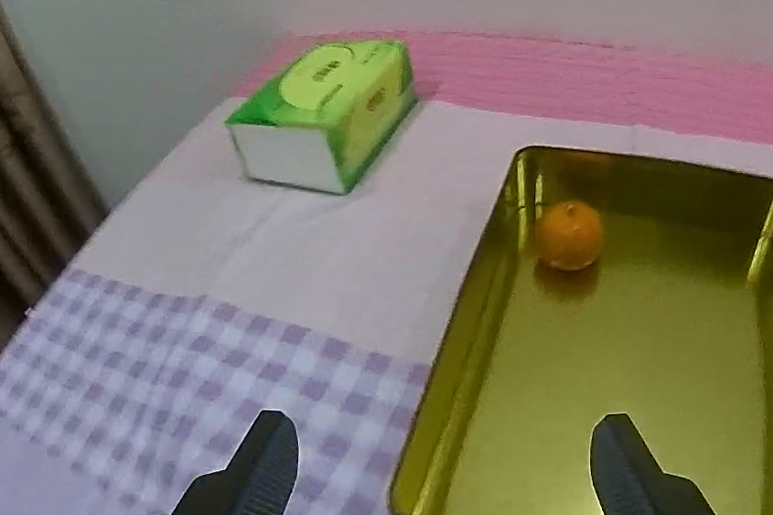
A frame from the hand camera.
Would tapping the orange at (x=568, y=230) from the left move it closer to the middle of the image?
No.
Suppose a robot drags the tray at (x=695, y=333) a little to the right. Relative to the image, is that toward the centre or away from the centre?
Away from the centre.
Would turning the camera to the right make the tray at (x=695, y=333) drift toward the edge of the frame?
No.
